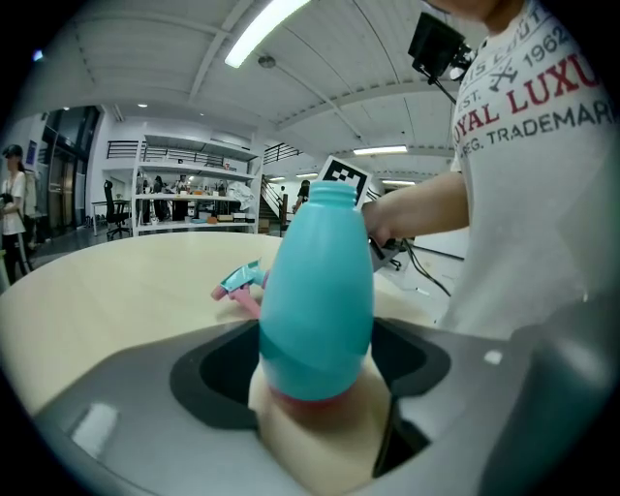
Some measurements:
Find the distance between the point at x=400, y=139 and the camera.
[A] 3.3 feet
[B] 5.3 feet
[C] 8.6 feet
[C]
In this picture, how far from the camera is the point at x=266, y=124?
[A] 17.1 feet
[B] 8.5 feet
[B]
depth of the point at x=271, y=121
[A] 8.6 feet
[B] 13.8 feet
[A]
Report the point-to-point distance between the point at x=266, y=124 and the point at x=271, y=121.
[A] 0.3 feet
[B] 0.2 feet
[C] 0.5 feet
[C]
